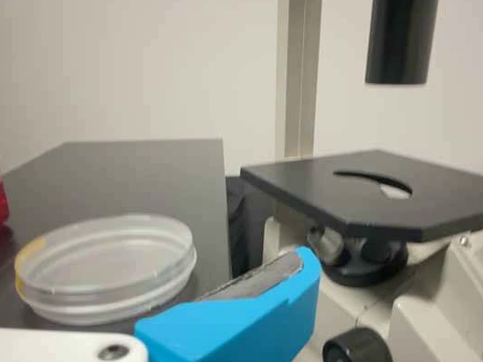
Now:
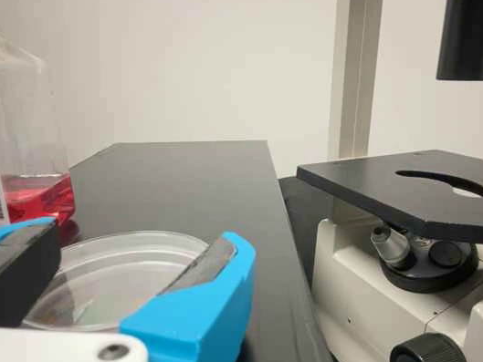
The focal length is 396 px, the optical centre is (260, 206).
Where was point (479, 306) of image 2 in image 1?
[400, 301]
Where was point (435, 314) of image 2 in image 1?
[365, 308]
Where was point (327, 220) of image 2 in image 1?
[272, 218]
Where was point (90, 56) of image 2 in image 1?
[42, 50]
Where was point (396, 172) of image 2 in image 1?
[334, 172]
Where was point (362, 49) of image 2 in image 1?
[304, 52]
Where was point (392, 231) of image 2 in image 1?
[326, 230]
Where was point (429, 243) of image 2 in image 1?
[361, 240]
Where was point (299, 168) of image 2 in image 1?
[243, 168]
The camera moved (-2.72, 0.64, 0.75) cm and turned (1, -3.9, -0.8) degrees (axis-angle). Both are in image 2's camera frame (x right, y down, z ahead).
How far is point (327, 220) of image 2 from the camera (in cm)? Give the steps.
Same point in image 1: (272, 218)
Lens distortion: small
Corrected for the turn = (272, 218) rotated by (-1, 3.9, 0.8) degrees = (299, 225)
Shift in x = 299 − 327 = -28 px
Pixels from centre = 299 − 260 = 39 px
Depth = (focal length × move right − pixels from centre × move ahead) ÷ shift = (396 × (-2.72) − 39 × 0.75) ÷ (-28) = (-1077.12 − 29.25) ÷ (-28) = -1106.37 ÷ (-28) = 39.5 cm
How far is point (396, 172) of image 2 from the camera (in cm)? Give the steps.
Same point in image 1: (334, 172)
Lens distortion: small
Corrected for the turn = (334, 172) rotated by (-1, 3.9, 0.8) degrees = (363, 180)
Shift in x = 363 − 396 = -33 px
Pixels from centre = 363 − 260 = 103 px
Depth = (focal length × move right − pixels from centre × move ahead) ÷ shift = (396 × (-2.72) − 103 × 0.75) ÷ (-33) = (-1077.12 − 77.25) ÷ (-33) = -1154.37 ÷ (-33) = 35.0 cm
